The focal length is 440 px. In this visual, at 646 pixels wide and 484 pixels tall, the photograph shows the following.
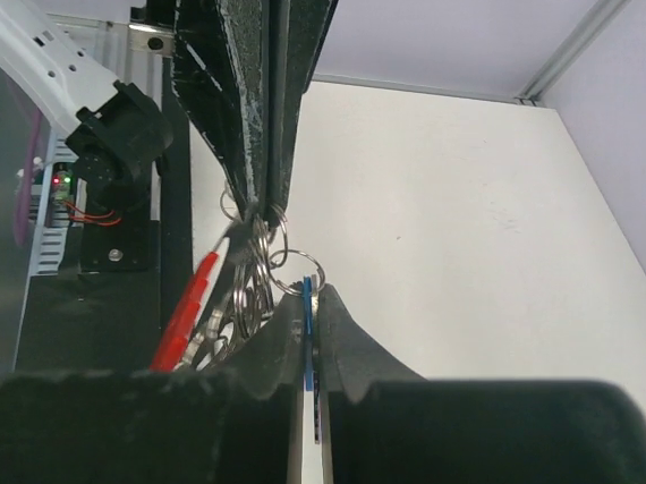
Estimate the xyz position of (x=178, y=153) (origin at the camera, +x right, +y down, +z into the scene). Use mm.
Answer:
(-188, -115, 573)

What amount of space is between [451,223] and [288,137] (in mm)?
544

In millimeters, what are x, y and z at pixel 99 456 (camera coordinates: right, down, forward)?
(-15, 15, 30)

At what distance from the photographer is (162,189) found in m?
0.541

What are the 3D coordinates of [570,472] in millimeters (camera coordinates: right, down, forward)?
(17, 16, 30)

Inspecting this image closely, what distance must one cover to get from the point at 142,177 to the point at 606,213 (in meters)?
0.743

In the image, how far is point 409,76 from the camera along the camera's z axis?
83.8 centimetres

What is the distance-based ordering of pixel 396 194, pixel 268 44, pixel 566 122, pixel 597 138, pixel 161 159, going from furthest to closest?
1. pixel 566 122
2. pixel 597 138
3. pixel 396 194
4. pixel 161 159
5. pixel 268 44

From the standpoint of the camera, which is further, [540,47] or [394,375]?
[540,47]

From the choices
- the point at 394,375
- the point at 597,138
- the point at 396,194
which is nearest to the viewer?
the point at 394,375

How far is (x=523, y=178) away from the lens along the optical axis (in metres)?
0.746

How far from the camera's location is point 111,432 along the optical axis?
0.101 feet

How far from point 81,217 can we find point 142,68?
0.261m

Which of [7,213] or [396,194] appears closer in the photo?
[7,213]

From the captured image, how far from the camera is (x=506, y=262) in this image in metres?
0.641

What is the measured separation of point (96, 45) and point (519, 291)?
0.695 m

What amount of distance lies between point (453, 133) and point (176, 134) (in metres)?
0.453

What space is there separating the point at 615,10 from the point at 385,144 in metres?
0.470

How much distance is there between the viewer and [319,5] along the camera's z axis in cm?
14.2

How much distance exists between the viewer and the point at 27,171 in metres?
0.492

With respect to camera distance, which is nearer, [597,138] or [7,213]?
[7,213]

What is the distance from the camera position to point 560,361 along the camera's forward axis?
0.582 meters

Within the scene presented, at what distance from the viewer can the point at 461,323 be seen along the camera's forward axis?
0.567 meters
